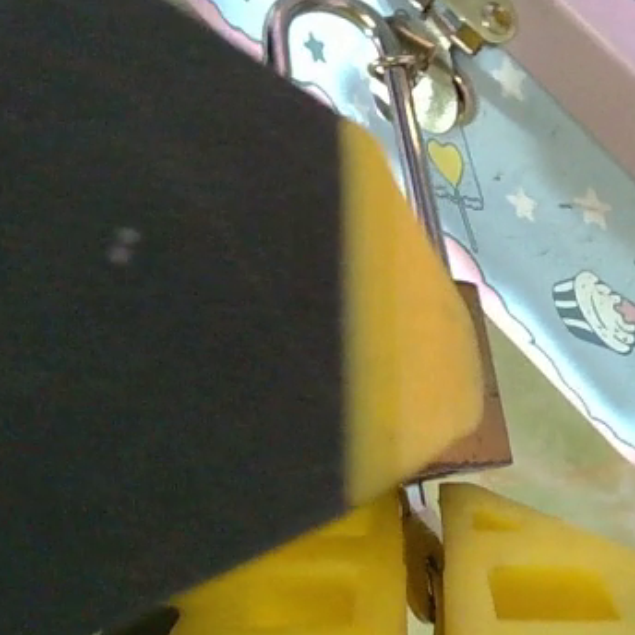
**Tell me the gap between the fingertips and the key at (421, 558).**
roughly 0.5 in

